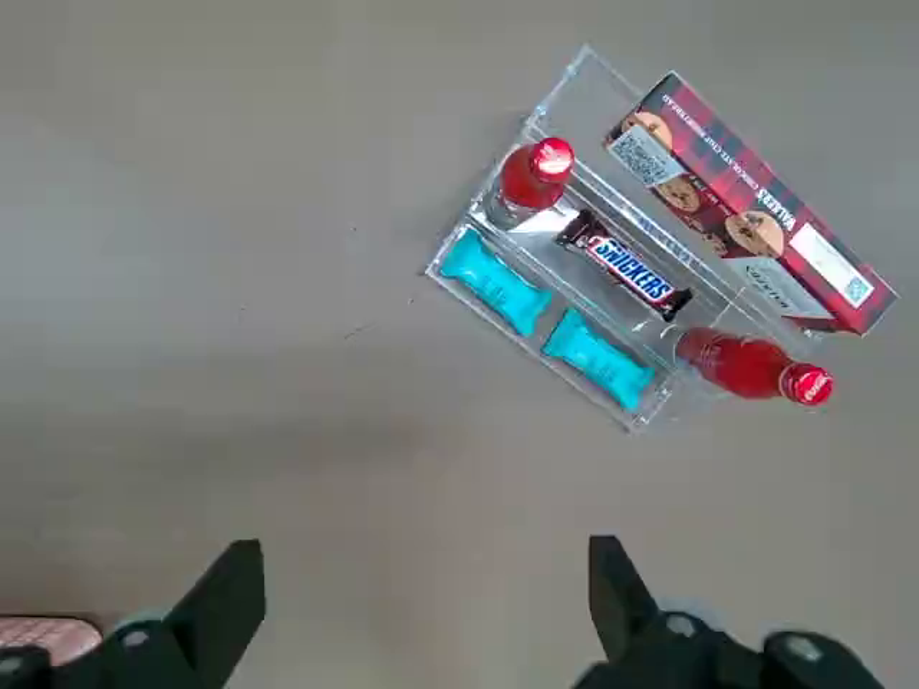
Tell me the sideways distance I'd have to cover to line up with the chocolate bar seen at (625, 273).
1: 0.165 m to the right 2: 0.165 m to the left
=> 1
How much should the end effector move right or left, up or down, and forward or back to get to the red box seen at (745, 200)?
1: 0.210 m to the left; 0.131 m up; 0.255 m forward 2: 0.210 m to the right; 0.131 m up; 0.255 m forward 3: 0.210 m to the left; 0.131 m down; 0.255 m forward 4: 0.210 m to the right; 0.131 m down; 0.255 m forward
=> 2
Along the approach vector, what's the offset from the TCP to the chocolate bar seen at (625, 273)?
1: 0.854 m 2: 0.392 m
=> 2
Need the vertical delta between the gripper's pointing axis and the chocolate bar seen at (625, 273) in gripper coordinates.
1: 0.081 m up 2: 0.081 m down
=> 1
